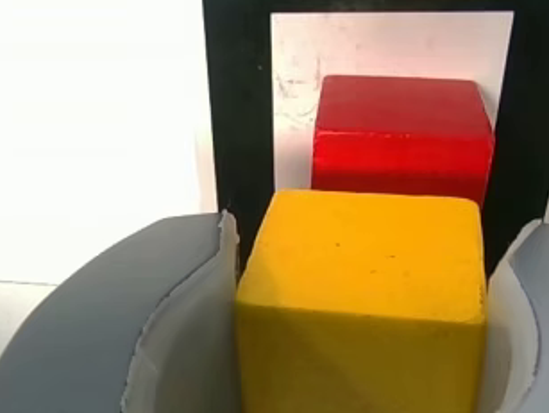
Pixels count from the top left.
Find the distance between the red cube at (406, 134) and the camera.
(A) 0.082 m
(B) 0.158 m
(B) 0.158 m

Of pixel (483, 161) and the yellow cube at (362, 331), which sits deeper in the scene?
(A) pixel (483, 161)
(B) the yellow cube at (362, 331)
(A) pixel (483, 161)

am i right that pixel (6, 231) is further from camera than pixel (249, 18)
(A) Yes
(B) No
(A) Yes

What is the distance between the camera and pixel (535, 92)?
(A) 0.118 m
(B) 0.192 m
(B) 0.192 m

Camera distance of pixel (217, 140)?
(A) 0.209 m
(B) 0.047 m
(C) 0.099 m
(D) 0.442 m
(A) 0.209 m

